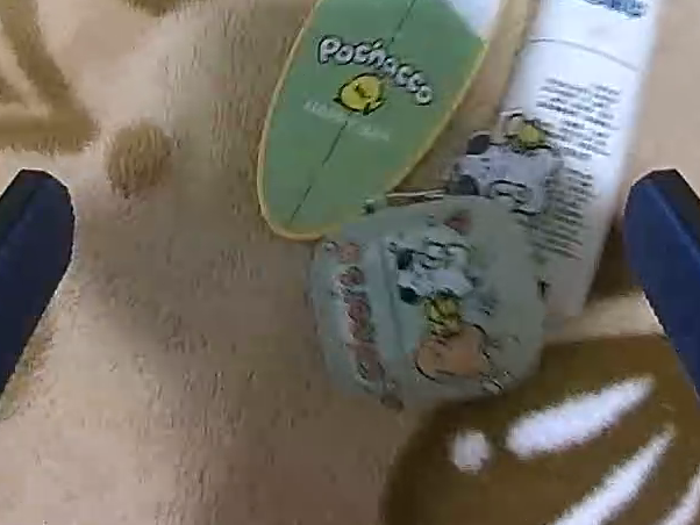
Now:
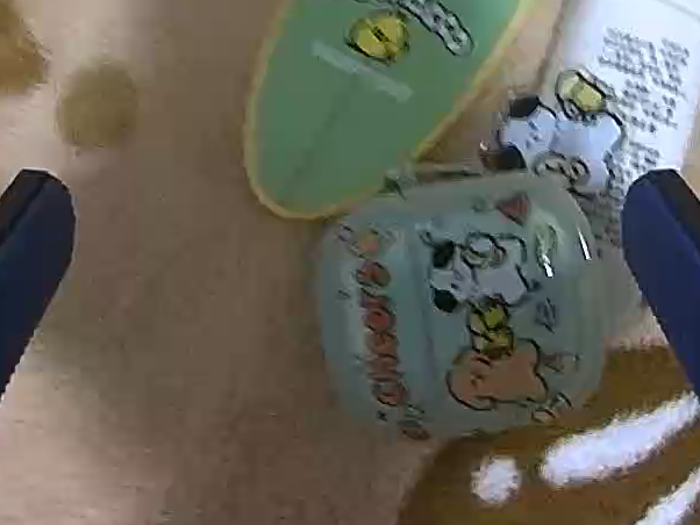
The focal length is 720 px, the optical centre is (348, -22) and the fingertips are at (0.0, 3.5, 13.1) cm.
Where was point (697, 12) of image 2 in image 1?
[624, 58]
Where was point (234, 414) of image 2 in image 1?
[251, 398]
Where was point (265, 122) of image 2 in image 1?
[271, 165]
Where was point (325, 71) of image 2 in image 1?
[317, 123]
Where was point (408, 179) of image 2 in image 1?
[381, 204]
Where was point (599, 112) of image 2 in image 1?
[539, 145]
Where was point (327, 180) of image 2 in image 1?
[321, 209]
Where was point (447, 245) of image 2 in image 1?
[407, 252]
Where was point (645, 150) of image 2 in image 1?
[580, 175]
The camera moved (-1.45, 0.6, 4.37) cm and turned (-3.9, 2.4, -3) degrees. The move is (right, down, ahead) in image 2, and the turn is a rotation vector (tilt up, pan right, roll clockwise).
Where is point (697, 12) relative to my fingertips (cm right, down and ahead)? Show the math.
Same point in image 1: (624, 58)
Lens distortion: too large to triangulate
Depth by eye ≈ 16.9 cm
Right of the camera ≈ 8.9 cm
Down from the camera ≈ 0.9 cm
Offset = (right, down, depth) - fingertips = (8.9, 0.9, 16.9) - (0.0, 3.5, 13.1) = (8.9, -2.6, 3.8) cm
Between the fingers? no
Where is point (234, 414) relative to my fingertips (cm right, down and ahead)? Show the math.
Same point in image 1: (251, 398)
Lens distortion: large, but it has little effect on this depth
Without the rotation = (251, 398) rotated by (3.9, -2.4, 3) degrees = (204, 331)
Parallax in y = 331 - 414 = -83 px
Pixels from centre = 331 - (-22) = 353 px
Depth = (focal length × move down - pixels from centre × move ahead) / parallax = (720 × 0.6 - 353 × 4.37) / (-83) = (432 - 1542.61) / (-83) = -1110.61 / (-83) = 13.4 cm
Right of the camera ≈ -2.5 cm
Down from the camera ≈ 9.5 cm
Offset = (right, down, depth) - fingertips = (-2.5, 9.5, 13.4) - (0.0, 3.5, 13.1) = (-2.5, 6.0, 0.3) cm
Between the fingers? no
